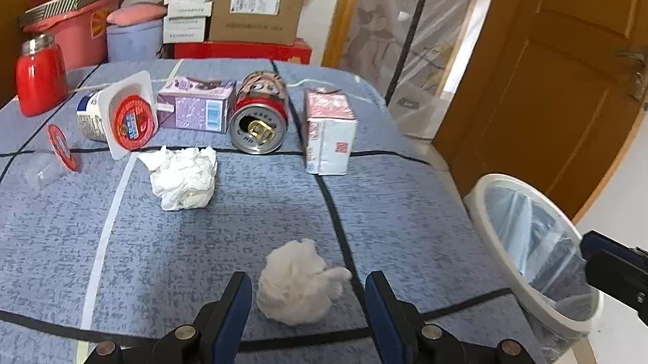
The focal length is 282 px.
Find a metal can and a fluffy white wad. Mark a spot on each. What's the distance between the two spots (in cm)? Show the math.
Metal can: pixel (261, 120), depth: about 22.0 cm
Fluffy white wad: pixel (298, 290), depth: about 12.4 cm
Gap in the image plane: about 11.2 cm
Depth gap = 22.0 - 12.4 = 9.6 cm
Straight-line distance = sqrt(gap in the image plane^2 + depth gap^2) = sqrt(11.2^2 + 9.6^2) = 14.8 cm
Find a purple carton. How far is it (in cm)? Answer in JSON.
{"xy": [196, 104], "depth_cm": 22.7}
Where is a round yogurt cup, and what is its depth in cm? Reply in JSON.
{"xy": [119, 118], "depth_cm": 18.0}
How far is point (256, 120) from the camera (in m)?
0.220
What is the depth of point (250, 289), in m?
0.111
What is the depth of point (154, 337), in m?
0.110
